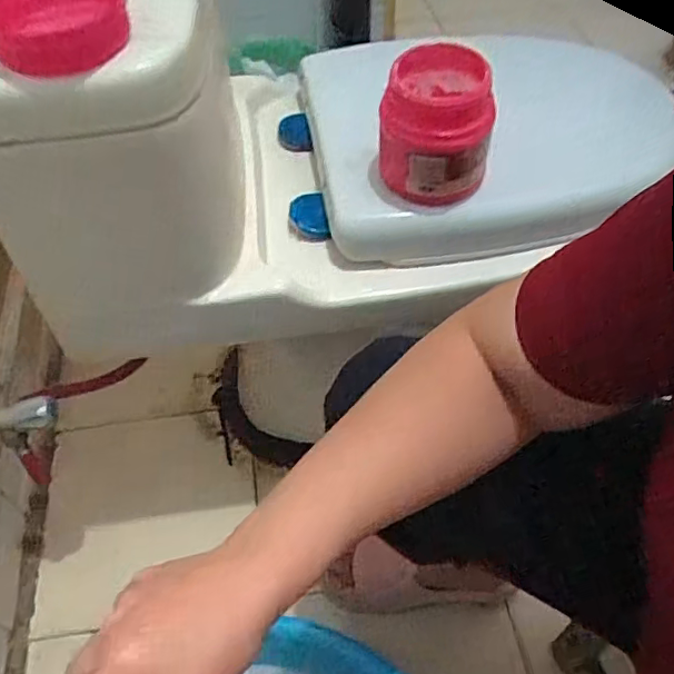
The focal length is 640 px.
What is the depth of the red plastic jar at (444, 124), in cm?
58.3
